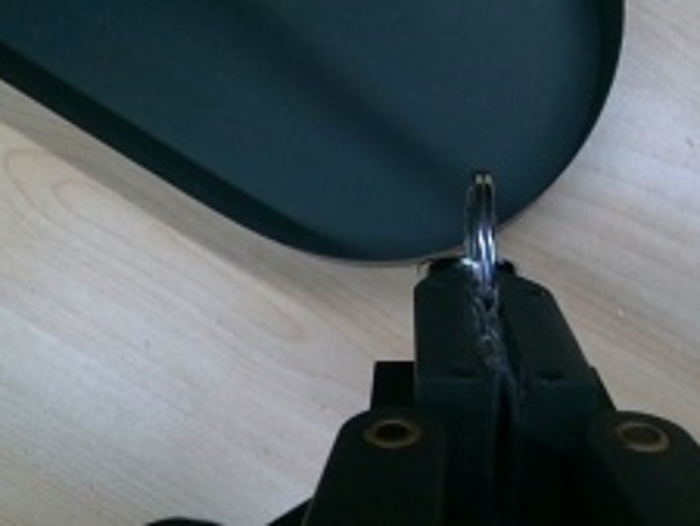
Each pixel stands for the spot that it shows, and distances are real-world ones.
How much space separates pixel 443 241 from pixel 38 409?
0.16 m

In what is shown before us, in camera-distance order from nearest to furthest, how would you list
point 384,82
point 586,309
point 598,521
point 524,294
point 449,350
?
point 598,521 < point 449,350 < point 524,294 < point 586,309 < point 384,82

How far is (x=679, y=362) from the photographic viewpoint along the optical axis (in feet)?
0.71

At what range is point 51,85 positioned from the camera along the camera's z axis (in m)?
0.26

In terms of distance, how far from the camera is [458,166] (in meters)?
0.24

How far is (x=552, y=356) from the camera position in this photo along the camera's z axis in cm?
8.2

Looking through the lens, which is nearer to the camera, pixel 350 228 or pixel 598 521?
pixel 598 521

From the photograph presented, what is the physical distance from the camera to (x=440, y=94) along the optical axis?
0.24m

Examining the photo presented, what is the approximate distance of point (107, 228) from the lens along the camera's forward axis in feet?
0.83

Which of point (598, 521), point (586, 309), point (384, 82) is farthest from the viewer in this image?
point (384, 82)

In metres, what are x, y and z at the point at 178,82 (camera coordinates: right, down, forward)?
(-0.060, -0.064, 0.254)

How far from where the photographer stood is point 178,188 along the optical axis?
0.24 metres

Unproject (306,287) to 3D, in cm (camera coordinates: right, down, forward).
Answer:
(-1.5, 0.9, 24.2)

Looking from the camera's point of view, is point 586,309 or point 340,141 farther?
point 340,141

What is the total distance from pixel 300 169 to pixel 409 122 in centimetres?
4.2

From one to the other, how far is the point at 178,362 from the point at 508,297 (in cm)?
16.8

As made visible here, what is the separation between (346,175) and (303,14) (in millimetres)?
60

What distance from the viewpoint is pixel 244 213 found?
0.24m

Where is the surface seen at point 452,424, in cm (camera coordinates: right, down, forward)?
(1.2, 2.0, 8.0)

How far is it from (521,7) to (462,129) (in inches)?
1.87

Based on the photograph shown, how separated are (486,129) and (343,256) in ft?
0.22

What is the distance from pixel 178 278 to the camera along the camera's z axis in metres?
0.25

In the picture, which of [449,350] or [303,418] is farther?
[303,418]
